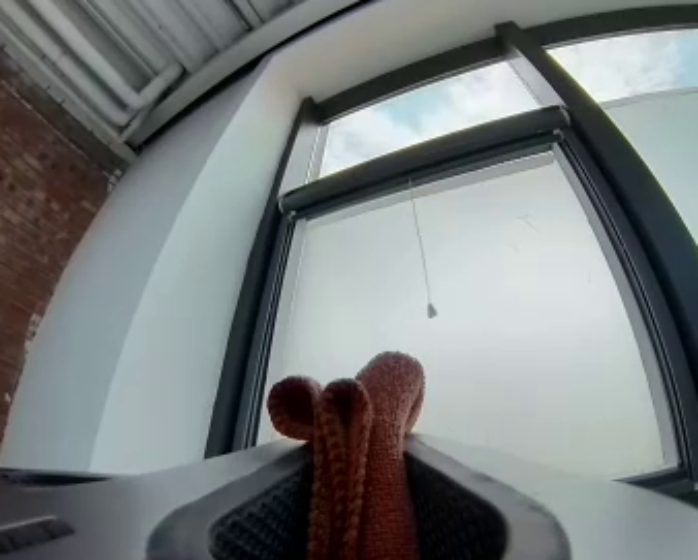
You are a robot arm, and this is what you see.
Measured from the camera, is the spot at pixel [453, 46] farther than the spot at pixel [329, 244]?
(A) No
(B) Yes
Answer: B
Measured from the camera, is the cloth at pixel [345, 499] farther than the spot at pixel [255, 19]?
(A) No
(B) Yes
Answer: A
Measured from the camera, is the spot at pixel [562, 459] farther than the spot at pixel [195, 164]?
(A) Yes
(B) No
Answer: B
